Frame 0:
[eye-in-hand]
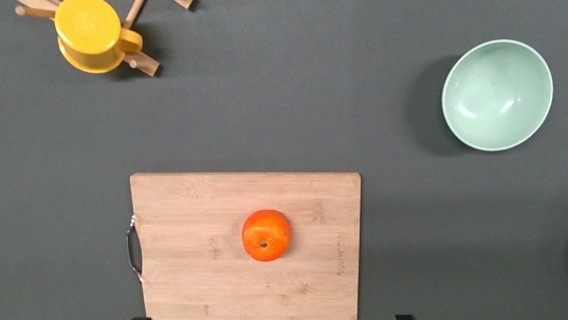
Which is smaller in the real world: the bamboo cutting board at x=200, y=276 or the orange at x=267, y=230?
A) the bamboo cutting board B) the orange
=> B) the orange
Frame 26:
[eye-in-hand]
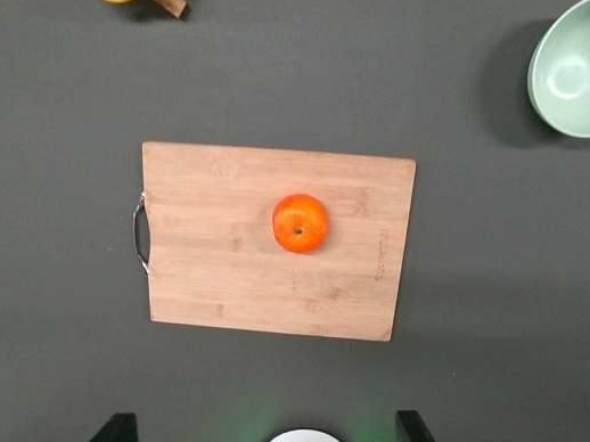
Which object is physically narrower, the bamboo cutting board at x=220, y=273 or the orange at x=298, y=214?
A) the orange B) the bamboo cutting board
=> A) the orange
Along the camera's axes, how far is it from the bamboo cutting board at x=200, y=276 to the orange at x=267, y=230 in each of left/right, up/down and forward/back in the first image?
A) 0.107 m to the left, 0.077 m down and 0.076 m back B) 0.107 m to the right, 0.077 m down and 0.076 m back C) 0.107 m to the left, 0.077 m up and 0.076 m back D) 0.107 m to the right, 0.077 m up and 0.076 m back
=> D) 0.107 m to the right, 0.077 m up and 0.076 m back
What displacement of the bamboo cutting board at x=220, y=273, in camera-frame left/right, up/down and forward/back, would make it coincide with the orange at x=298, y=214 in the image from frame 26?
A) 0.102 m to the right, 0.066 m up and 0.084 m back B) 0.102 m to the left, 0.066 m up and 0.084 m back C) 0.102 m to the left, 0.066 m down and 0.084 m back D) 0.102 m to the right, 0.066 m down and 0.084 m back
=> A) 0.102 m to the right, 0.066 m up and 0.084 m back
